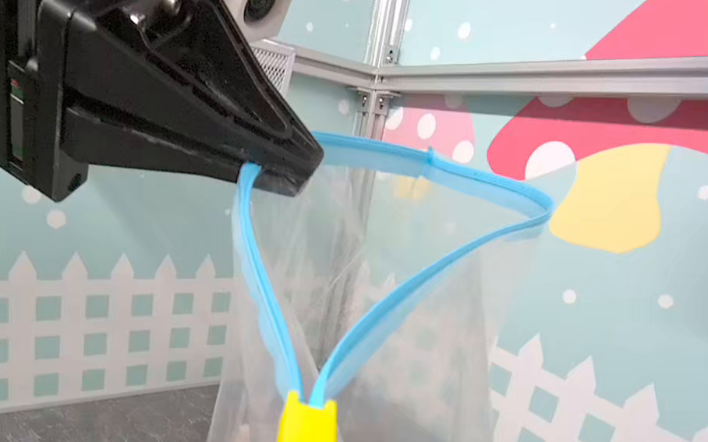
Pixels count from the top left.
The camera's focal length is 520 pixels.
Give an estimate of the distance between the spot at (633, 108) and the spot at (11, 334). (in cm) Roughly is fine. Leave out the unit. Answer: 72
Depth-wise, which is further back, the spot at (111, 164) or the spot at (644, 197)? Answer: spot at (644, 197)
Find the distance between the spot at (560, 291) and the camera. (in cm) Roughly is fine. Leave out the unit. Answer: 62
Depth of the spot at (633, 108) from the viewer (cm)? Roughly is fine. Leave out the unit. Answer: 59
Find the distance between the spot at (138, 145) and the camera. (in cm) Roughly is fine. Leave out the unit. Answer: 16
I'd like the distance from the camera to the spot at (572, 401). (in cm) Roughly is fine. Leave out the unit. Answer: 60
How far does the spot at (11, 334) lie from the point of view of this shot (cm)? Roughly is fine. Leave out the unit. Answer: 57
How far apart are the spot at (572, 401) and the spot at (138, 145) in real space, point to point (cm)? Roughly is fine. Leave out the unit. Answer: 57
